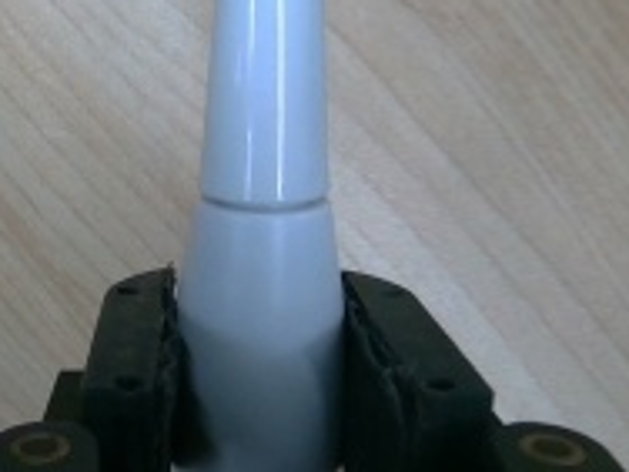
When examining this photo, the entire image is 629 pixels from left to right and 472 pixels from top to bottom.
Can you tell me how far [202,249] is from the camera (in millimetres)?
85

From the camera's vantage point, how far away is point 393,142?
150 mm

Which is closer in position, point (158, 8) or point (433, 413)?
point (433, 413)

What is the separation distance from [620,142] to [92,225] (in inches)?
4.18

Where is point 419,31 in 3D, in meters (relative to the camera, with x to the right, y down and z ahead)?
(0.020, -0.040, 0.151)

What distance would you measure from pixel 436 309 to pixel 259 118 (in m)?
0.082

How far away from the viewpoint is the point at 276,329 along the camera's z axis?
84 mm

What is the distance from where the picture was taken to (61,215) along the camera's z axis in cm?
14.0

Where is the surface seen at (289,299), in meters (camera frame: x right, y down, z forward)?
(-0.003, 0.007, 0.084)

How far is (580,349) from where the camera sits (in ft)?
0.512

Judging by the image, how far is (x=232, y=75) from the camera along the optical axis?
0.267 ft

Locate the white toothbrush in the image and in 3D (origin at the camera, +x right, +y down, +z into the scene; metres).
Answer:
[265, 185], at (-0.006, -0.006, 0.082)

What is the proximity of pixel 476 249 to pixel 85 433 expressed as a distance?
0.101 meters

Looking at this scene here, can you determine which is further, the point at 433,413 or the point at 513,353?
the point at 513,353

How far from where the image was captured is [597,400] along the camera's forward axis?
0.157 metres

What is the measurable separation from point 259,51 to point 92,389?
0.132 ft

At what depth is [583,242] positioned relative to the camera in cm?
15.6
